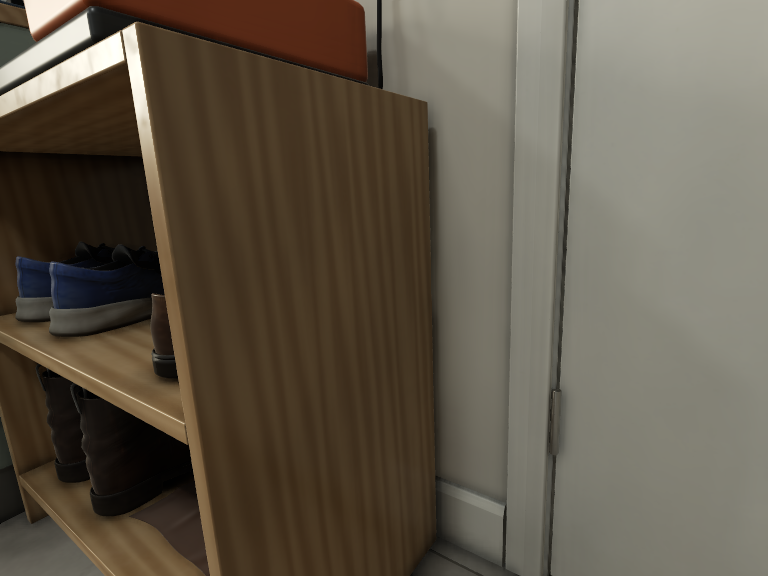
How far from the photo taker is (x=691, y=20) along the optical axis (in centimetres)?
40.2

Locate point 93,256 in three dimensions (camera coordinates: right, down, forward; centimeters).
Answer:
(-47.2, -5.1, 69.7)

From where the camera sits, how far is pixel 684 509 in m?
0.491

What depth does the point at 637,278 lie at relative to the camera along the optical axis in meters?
0.471

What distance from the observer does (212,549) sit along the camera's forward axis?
1.158ft

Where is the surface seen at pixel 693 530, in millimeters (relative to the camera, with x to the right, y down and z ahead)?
(354, 277, 490)

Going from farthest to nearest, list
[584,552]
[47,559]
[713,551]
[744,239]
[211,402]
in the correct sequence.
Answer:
[47,559]
[584,552]
[713,551]
[744,239]
[211,402]

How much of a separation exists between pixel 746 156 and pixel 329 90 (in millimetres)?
393

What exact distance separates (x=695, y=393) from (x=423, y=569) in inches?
17.65

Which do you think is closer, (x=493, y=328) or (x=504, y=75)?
(x=504, y=75)

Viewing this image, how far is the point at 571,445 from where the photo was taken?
1.814 feet

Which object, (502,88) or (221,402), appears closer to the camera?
(221,402)

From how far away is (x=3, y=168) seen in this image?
2.260 ft

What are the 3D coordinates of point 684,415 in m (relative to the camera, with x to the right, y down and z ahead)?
(0.330, 0.140, 0.472)

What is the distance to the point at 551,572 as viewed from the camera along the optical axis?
608mm

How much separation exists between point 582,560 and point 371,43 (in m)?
0.764

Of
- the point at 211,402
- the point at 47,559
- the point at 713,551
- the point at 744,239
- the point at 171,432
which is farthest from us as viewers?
the point at 47,559

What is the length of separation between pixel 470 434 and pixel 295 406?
1.089 feet

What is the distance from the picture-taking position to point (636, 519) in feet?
1.721

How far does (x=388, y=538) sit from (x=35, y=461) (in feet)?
2.142

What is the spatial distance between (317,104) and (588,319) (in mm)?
385

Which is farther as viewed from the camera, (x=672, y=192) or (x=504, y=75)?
(x=504, y=75)

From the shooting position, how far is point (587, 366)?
521 millimetres
